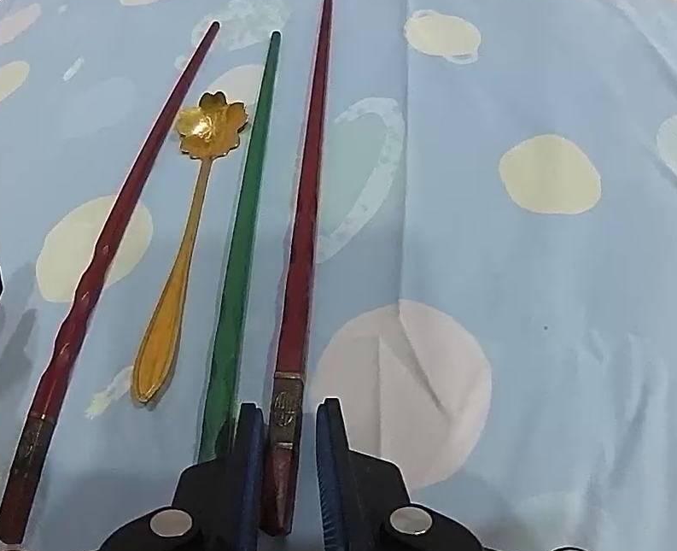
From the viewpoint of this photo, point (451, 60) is 19.8 cm away.
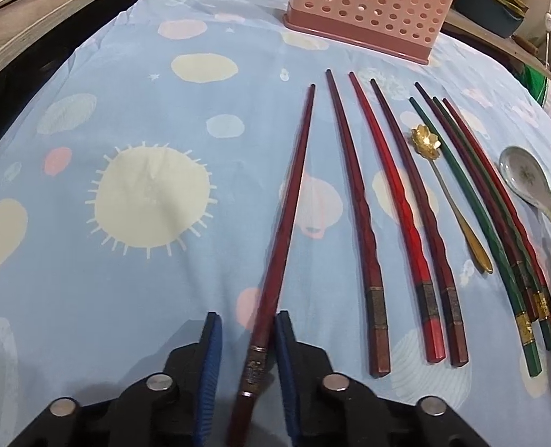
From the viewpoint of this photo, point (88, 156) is 16.1 cm away.
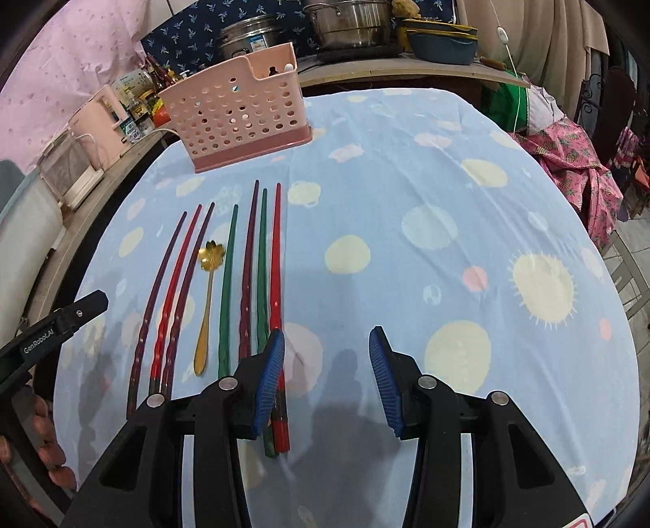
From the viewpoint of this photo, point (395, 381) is 8.0 cm away.
